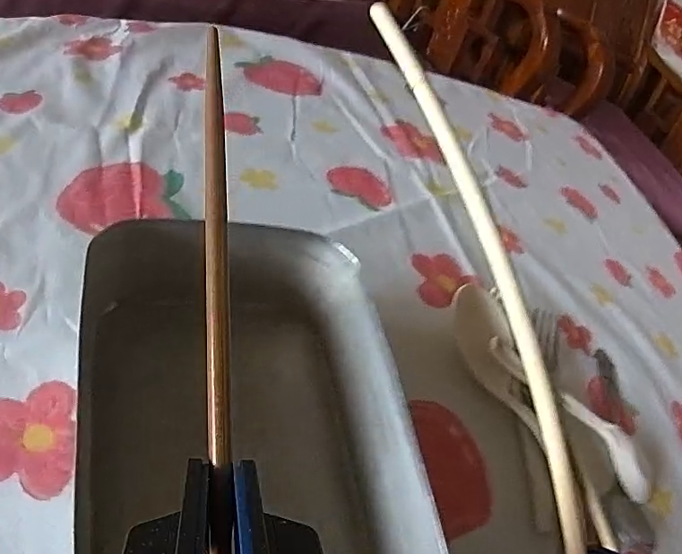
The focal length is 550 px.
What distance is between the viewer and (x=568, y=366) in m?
0.35

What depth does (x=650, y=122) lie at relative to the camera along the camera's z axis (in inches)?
54.97

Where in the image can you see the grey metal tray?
[133, 359]

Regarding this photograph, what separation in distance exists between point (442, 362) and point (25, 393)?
220 millimetres

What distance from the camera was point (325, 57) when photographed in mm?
567

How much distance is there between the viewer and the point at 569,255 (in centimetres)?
45.6

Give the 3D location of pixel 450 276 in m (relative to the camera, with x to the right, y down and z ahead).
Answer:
(0.074, -0.001, 0.368)

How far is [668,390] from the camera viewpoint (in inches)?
15.19

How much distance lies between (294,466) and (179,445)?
0.170 feet

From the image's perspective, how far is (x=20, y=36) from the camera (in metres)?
0.42

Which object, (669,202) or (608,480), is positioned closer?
(608,480)

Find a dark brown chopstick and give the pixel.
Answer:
[216, 269]

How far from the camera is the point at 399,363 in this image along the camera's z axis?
0.30 metres

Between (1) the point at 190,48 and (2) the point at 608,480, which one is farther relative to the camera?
(1) the point at 190,48

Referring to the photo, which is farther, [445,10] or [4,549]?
[445,10]

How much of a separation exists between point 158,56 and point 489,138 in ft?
1.12

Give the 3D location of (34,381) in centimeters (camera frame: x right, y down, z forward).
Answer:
(-13.3, 4.5, 21.2)

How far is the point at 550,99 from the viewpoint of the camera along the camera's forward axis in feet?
2.92

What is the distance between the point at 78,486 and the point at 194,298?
5.17 inches
